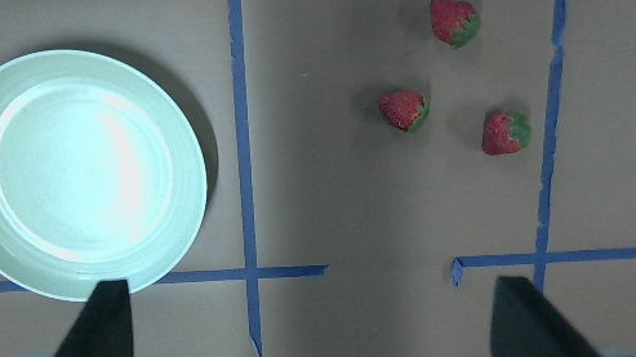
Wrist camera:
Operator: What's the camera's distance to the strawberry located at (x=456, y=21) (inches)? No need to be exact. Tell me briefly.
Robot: Relative to the camera, the strawberry located at (x=456, y=21) sits at a depth of 16 inches.
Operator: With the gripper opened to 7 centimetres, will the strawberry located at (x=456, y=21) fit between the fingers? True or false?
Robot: true
